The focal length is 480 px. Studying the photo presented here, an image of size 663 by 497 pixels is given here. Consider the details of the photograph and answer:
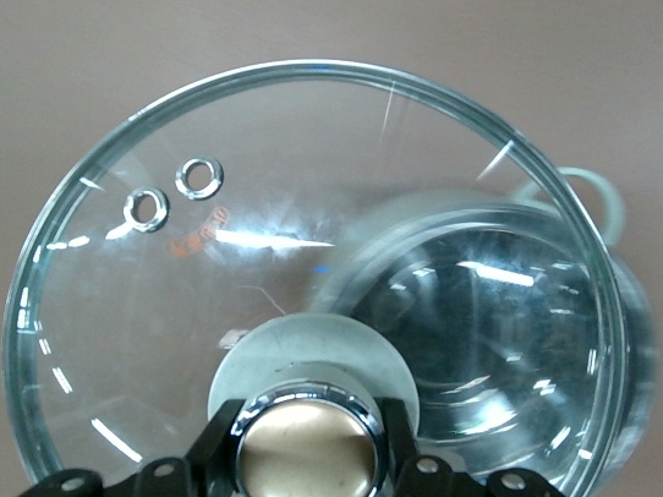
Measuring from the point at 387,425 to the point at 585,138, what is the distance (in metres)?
0.378

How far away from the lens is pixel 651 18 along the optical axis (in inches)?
15.77

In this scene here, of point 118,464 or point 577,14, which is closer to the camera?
point 118,464

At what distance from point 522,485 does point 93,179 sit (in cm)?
16.9

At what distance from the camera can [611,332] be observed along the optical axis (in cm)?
18.2

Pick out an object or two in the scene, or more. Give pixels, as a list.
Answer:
- lid [253,241]

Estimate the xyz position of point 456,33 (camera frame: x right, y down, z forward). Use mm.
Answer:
(107, -184, 400)

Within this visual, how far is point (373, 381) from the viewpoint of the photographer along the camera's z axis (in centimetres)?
15.7

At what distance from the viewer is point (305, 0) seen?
0.393 m

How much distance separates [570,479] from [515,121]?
0.313 metres

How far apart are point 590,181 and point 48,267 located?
0.425 meters

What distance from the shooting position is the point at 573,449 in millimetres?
187

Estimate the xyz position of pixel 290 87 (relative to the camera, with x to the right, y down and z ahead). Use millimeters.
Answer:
(-30, -119, 349)

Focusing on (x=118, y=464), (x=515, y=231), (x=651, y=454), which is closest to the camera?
(x=515, y=231)

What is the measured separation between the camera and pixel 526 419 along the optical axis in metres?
0.202

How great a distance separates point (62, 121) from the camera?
0.405m

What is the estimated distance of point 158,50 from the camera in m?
0.397
